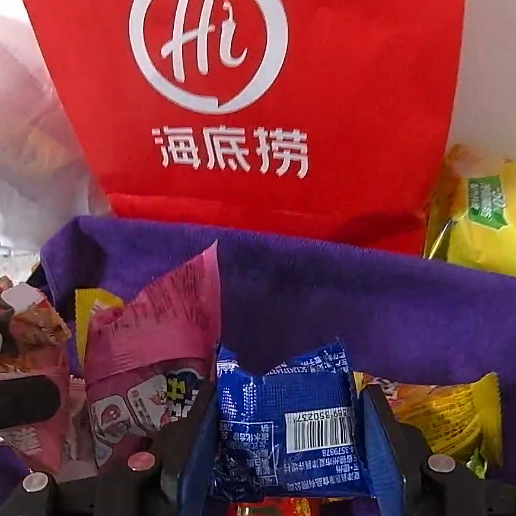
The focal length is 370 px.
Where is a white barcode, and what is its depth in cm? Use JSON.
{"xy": [325, 428], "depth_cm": 10.4}
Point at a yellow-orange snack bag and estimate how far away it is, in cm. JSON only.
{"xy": [503, 216], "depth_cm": 19.7}
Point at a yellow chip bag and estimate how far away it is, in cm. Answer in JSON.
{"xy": [460, 420], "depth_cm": 12.1}
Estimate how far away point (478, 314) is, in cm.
18.9
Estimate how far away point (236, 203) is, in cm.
21.2
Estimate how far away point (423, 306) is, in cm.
20.2
